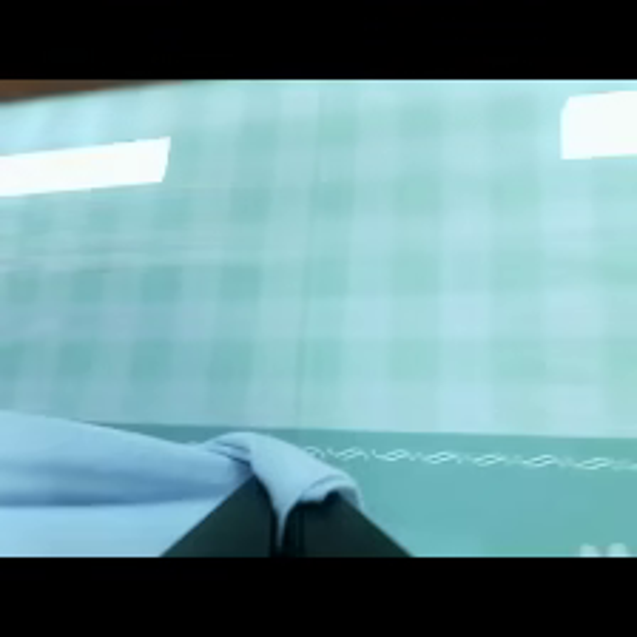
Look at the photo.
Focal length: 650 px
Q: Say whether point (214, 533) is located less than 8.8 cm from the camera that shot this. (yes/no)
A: no
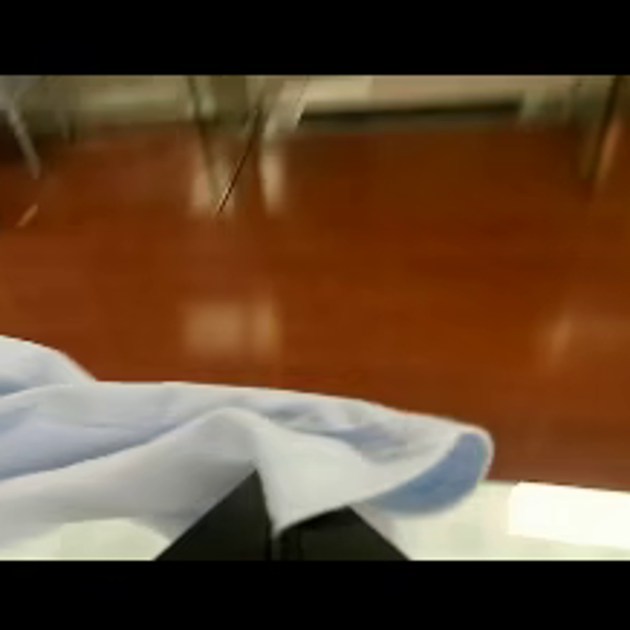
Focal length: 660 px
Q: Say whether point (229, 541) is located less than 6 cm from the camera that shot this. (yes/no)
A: no
